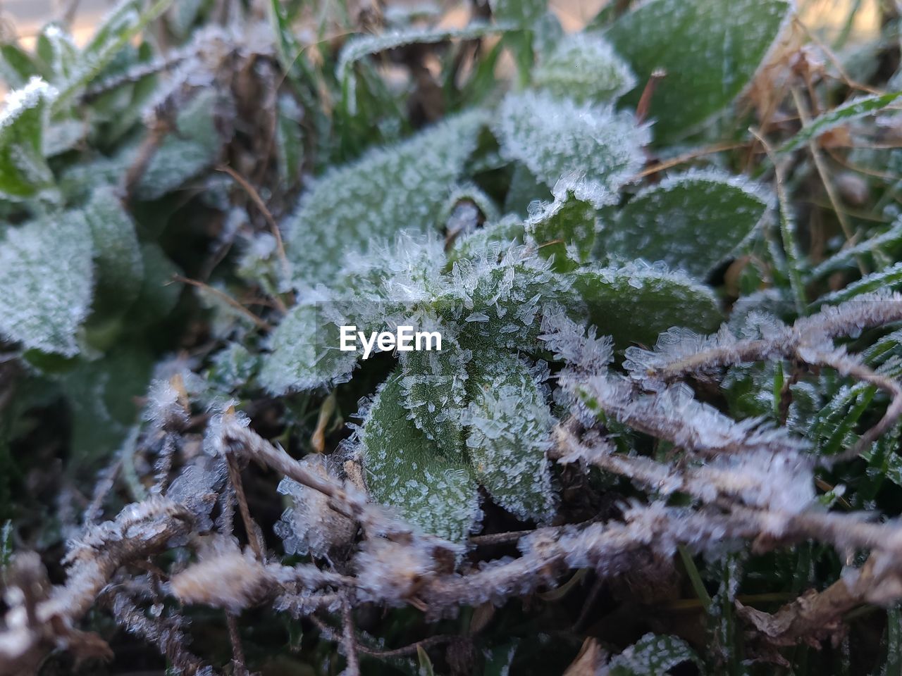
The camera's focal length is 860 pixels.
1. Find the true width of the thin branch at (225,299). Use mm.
Probably around 1 mm.
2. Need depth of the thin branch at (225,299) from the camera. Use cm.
The depth is 11 cm.
